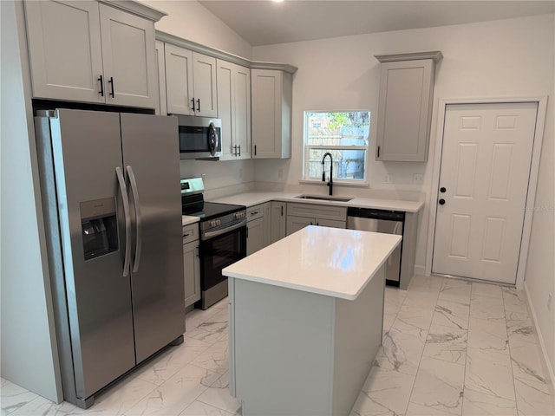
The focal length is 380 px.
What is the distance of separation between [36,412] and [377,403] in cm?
201

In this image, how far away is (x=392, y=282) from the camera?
4.16 meters

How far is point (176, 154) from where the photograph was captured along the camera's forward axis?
266cm

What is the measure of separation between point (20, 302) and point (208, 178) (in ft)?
7.75

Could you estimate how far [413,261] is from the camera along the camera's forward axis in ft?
14.2

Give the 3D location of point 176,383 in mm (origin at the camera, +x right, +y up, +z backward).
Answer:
(-660, -1147, -2463)

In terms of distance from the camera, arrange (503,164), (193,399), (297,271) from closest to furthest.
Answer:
(297,271) → (193,399) → (503,164)

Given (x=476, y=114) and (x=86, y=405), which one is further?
(x=476, y=114)

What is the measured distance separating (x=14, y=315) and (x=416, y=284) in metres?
3.68

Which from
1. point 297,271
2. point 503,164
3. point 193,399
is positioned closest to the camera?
point 297,271

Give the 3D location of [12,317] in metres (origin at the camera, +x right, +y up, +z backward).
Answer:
(-1.64, -0.68, -2.34)

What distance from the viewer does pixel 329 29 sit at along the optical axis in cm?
432

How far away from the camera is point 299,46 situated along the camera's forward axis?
15.4ft

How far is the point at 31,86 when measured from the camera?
1.94m

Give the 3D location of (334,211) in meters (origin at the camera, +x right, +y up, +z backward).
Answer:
(0.64, -0.03, -4.25)

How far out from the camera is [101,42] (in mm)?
2285

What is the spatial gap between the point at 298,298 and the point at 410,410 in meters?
1.09

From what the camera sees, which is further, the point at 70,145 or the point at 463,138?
the point at 463,138

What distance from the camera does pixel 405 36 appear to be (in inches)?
163

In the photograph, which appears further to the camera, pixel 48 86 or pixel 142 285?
pixel 142 285

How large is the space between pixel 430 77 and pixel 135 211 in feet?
10.5

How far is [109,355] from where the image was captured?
231 cm

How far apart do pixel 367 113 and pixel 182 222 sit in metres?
2.70
